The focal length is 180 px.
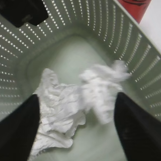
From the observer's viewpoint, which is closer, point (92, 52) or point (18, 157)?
point (18, 157)

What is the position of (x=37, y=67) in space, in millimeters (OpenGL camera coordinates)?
(-79, 24, -321)

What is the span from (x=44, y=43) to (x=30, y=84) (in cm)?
8.4

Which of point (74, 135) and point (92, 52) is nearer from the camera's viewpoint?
point (74, 135)

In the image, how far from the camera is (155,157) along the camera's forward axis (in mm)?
68

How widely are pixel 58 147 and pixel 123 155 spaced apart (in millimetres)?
96

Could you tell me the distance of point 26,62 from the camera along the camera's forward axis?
32.6 cm

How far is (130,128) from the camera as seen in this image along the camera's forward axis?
9.6 cm

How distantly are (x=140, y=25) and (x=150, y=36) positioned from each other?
1.25 inches

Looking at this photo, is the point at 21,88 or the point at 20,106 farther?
the point at 21,88

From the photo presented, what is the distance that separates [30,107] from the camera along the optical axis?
0.102 m

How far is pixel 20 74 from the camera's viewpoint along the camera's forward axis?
317mm

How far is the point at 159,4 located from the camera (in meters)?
0.385

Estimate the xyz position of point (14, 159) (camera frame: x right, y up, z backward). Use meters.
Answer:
(-0.029, -0.034, -0.079)

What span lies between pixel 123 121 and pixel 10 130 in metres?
0.062

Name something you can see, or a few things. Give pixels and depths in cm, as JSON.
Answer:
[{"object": "flatter wad", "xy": [54, 110], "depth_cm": 27.9}]

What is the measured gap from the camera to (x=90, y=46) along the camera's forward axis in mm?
337

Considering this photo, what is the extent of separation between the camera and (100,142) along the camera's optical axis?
0.273m
